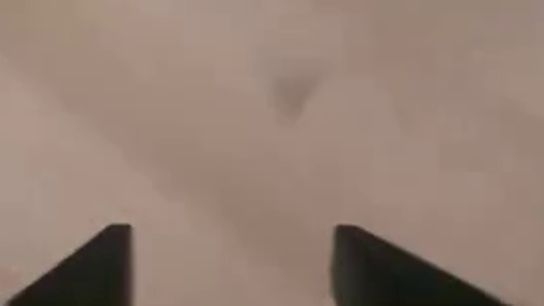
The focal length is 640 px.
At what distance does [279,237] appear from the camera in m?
0.223

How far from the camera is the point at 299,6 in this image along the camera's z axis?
230 mm

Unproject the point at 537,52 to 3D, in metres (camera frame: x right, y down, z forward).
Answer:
(0.090, -0.035, 0.234)

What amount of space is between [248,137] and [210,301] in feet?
0.191

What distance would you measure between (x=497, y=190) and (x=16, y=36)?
6.97 inches

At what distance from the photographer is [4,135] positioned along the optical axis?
0.724 ft

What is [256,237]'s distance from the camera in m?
0.223

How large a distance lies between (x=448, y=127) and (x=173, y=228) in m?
0.101

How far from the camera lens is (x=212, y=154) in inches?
8.85

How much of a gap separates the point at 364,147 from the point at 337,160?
1.1 cm

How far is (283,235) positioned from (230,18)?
79 mm

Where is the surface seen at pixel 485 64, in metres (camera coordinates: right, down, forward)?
(0.072, -0.031, 0.233)

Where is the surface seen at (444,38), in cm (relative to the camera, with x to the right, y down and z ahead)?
(5.8, -4.0, 23.3)

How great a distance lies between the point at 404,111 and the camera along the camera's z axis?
0.230m

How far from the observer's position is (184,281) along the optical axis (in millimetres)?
221

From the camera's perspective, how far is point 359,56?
9.07 inches

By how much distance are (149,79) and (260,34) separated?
0.042 m

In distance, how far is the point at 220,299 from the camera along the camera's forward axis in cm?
22.1
